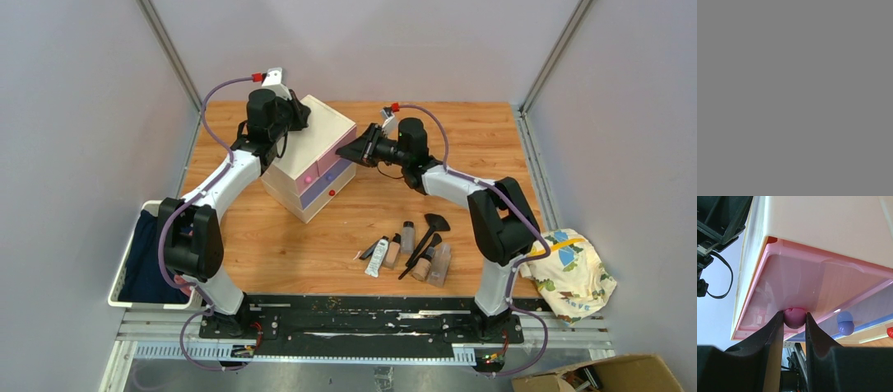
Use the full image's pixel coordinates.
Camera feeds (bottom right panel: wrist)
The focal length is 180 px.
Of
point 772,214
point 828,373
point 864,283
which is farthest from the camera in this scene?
point 864,283

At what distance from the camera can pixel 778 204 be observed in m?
0.08

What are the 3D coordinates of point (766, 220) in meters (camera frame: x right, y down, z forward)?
(-0.013, -0.033, 0.079)

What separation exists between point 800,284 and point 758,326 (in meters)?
0.10

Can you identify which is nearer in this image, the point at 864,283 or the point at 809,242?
the point at 809,242

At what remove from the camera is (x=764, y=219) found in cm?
8.0

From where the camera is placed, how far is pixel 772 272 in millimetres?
92

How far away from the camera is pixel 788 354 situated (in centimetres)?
68.4

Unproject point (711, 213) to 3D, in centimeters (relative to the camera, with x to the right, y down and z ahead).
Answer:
(-8.3, -8.0, 17.6)

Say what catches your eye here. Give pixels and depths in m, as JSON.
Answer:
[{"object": "purple knob", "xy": [845, 324], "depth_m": 0.191}, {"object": "pink knob", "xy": [795, 317], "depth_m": 0.136}]

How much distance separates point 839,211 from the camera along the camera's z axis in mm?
97

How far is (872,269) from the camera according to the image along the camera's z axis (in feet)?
0.31

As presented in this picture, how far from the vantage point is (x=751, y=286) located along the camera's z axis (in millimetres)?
106

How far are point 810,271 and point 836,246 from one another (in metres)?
0.02

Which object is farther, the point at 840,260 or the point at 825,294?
the point at 825,294

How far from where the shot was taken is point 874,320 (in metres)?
0.19

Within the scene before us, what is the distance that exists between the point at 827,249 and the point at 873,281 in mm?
39

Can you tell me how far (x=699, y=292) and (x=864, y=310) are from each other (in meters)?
0.23
